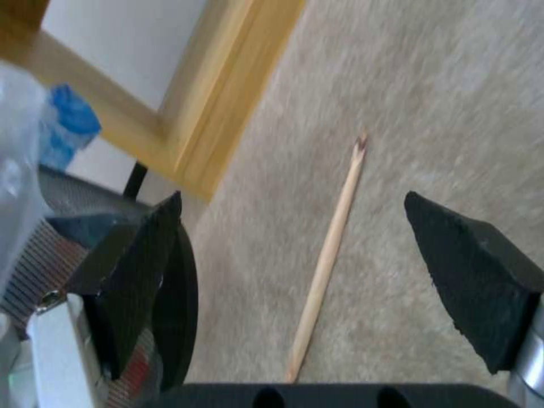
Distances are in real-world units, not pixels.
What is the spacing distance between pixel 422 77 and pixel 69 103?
35.4 cm

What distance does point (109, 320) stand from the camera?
73 millimetres

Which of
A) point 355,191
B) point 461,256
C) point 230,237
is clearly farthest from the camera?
point 230,237

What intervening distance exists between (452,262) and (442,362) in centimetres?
16.9

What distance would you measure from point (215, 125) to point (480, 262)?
496mm

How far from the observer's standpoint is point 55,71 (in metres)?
0.469

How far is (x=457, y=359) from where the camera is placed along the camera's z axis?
215 mm

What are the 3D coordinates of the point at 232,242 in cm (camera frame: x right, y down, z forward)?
(-6.9, 5.3, 46.4)

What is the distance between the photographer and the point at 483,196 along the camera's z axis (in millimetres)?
233

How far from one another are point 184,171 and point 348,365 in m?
0.392

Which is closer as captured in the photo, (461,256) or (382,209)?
(461,256)

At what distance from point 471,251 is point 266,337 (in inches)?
11.61

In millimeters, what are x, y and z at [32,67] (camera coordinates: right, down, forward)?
(-363, -150, 413)

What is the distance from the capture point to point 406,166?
0.968ft

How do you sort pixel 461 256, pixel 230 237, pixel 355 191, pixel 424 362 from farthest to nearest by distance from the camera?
1. pixel 230 237
2. pixel 355 191
3. pixel 424 362
4. pixel 461 256

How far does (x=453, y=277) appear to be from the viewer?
9.3 centimetres

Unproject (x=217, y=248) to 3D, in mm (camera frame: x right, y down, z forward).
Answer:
(-101, 64, 494)

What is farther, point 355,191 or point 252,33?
point 252,33

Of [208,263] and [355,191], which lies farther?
[208,263]

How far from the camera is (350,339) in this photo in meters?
0.269

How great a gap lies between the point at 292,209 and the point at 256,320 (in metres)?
0.121

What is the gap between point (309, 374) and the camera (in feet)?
0.948

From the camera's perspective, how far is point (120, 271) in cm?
7.9
